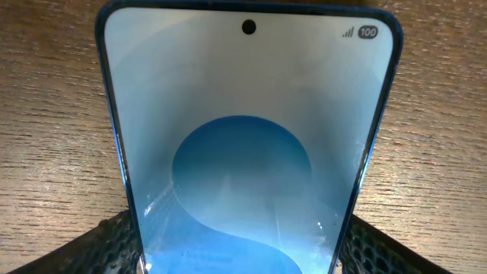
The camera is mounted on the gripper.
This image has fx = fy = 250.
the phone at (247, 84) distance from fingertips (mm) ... 57
